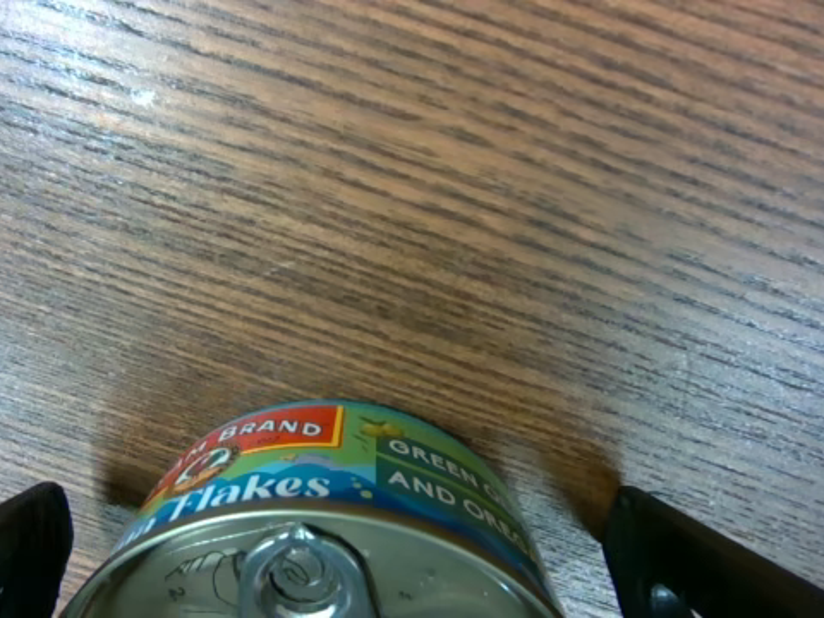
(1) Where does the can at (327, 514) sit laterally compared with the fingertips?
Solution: left by 1 mm
